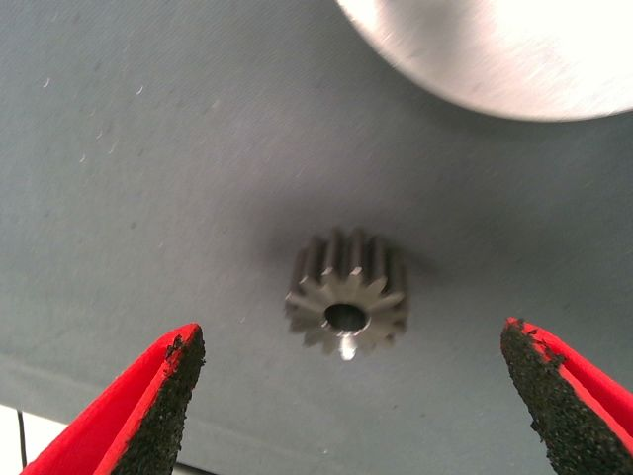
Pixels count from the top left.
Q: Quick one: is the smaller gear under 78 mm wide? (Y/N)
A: Y
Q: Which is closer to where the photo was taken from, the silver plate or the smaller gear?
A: the silver plate
